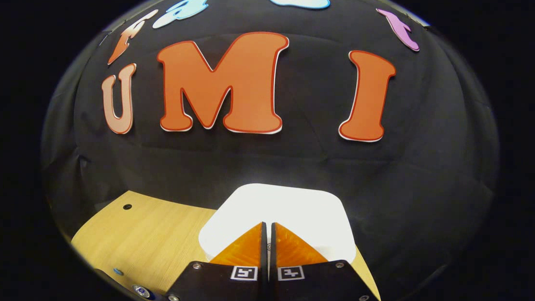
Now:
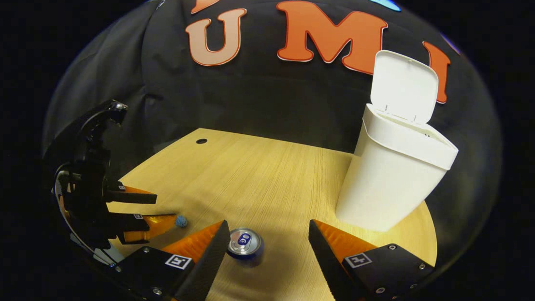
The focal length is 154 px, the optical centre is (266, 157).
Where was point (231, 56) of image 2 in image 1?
[128, 125]
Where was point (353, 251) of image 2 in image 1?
on the gripper
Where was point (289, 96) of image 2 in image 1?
[179, 166]
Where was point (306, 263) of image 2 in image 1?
out of view
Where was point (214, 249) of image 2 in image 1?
on the gripper
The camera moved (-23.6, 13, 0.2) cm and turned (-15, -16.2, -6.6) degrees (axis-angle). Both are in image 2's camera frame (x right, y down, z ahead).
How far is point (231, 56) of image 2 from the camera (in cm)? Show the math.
In image 1: (128, 125)
Lens distortion: too large to triangulate
Estimated depth ~ 45.3 cm
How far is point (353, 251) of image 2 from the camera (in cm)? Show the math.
In image 1: it moves with the camera, so can't triangulate
Estimated depth ~ 7.7 cm
